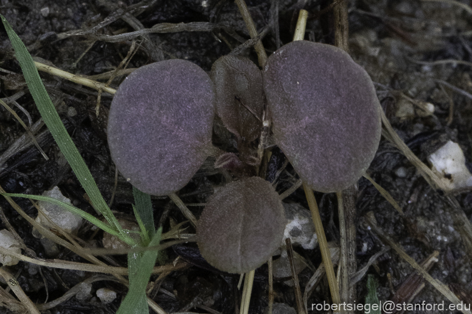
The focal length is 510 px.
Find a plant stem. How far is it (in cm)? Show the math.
Location: (322, 244)
Edges: (304, 182), (338, 303)
Size in the image = √((338 − 304)² + (303 − 182)²) = 126 px
Physical size ≈ 1.5 cm
Depth = focal length × physical size ÷ size in the image = 510 × 1.5 ÷ 126 = 6.1 cm
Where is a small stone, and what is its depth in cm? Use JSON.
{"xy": [58, 213], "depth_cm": 5.9}
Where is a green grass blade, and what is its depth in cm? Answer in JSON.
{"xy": [144, 210], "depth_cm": 5.9}
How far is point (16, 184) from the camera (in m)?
0.06
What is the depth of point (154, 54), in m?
0.06
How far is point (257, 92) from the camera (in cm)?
5.9
